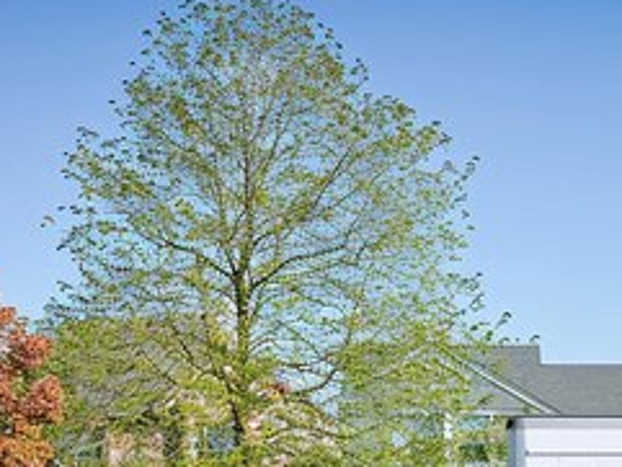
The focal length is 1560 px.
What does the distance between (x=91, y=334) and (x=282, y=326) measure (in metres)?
3.63

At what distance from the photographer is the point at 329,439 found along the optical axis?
29973 mm

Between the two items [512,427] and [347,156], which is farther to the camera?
[347,156]

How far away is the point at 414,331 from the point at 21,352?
7.39 metres

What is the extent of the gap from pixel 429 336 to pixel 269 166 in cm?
459

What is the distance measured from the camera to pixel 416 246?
98.6ft

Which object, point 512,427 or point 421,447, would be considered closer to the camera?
point 512,427

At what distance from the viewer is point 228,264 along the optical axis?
3084 cm

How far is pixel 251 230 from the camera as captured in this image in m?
30.5

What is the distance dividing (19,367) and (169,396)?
13.6ft

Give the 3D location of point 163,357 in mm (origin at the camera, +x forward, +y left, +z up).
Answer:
(30299, 2837, -2399)

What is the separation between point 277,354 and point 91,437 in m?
4.35

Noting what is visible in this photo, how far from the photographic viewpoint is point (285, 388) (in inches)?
1183

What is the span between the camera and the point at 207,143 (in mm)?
30547

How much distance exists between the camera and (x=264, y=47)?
3079 cm

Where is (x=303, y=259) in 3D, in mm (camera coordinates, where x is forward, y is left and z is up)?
(30516, 146, -507)

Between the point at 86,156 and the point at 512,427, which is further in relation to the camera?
the point at 86,156

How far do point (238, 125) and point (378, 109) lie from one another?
2729mm

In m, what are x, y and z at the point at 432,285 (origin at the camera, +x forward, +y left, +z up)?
(29.92, -2.33, -0.99)

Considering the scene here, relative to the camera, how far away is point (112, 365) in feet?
98.0

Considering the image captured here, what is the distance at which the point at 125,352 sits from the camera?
29.8m
